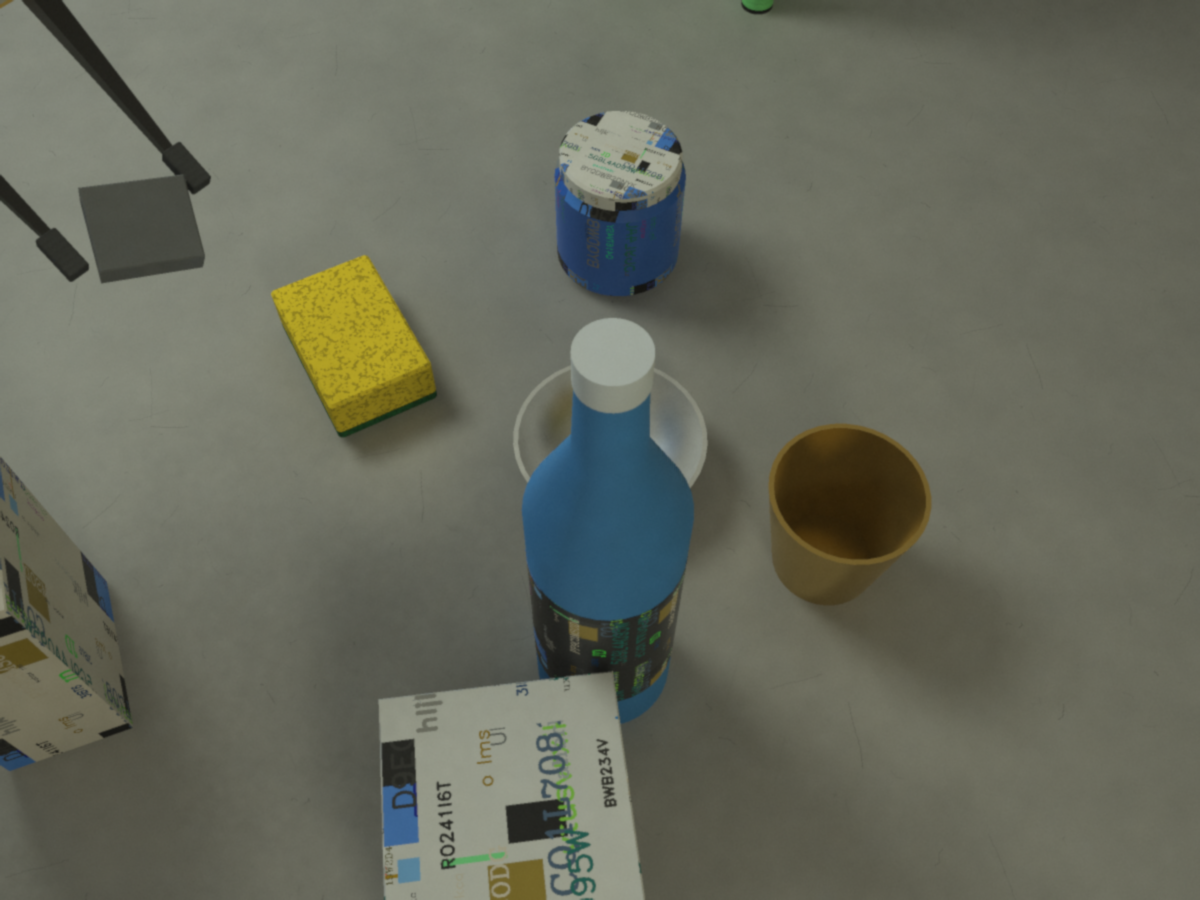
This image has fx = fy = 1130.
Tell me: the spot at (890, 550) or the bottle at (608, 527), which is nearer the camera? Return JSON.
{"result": "bottle at (608, 527)"}

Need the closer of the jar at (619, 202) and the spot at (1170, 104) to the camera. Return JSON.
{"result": "jar at (619, 202)"}

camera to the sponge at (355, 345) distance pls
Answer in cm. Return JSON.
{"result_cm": 72.9}

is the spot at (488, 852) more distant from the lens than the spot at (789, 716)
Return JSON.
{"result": false}

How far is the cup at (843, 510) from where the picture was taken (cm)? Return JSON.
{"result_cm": 69.7}

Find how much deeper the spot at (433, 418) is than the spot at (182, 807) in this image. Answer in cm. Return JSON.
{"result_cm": 13.3}

